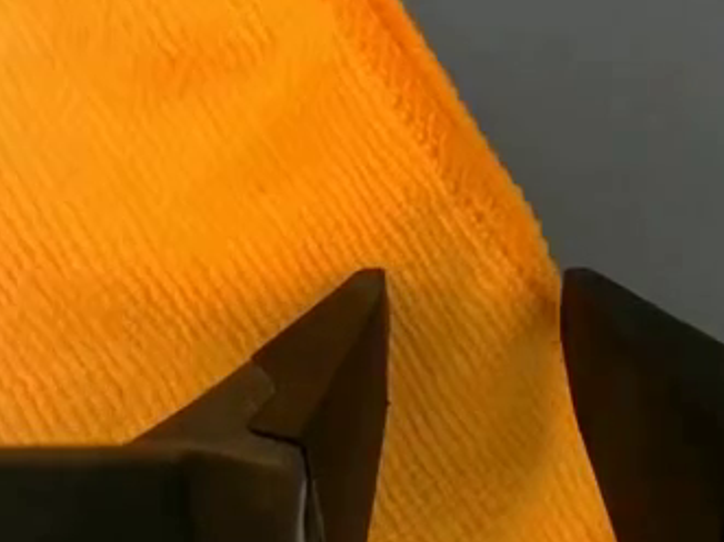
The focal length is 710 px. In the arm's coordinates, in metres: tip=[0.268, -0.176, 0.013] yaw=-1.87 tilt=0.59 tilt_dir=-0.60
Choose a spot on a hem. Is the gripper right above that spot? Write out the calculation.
Hem: at (458, 158)
Where the gripper would land: (463, 305)
Error right in the picture ≈ -0.001 m
Error up in the picture ≈ 0.025 m
Picture right, in the arm's axes = (cos(yaw), sin(yaw)) = (cos(-1.87), sin(-1.87)) = (-0.295, -0.956)
Picture up, in the arm's axes = (-sin(yaw), cos(yaw)) = (0.956, -0.295)
Move = error right × picture right + error up × picture up = -0.001 × (-0.295, -0.956) + 0.025 × (0.956, -0.295) = (0.024, -0.006) m
New position = tip + move = (0.268, -0.176) + (0.024, -0.006) = (0.292, -0.182) m
Length of the move = √(0.024² + (-0.006)²) = 0.025 m
Lined up (within 0.02 m)? 0.025 ≥ 0.02, so no
